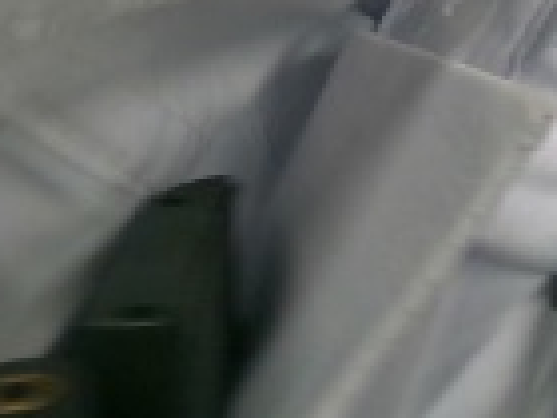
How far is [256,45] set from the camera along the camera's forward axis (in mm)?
109

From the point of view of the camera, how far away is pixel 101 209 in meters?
0.11

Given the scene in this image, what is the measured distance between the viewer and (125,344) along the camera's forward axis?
0.07 m

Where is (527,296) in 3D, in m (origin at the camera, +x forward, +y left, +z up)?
(0.091, -0.027, -0.009)

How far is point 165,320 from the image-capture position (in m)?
0.07

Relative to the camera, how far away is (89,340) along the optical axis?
0.07 metres

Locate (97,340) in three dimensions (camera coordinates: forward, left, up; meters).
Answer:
(0.073, 0.015, -0.011)

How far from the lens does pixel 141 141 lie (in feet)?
0.36

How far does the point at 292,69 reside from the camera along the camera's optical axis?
0.367 feet

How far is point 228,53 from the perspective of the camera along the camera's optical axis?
109 mm

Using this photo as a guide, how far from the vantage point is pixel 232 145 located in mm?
115

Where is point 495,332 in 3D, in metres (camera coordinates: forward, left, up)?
(0.091, -0.023, -0.013)
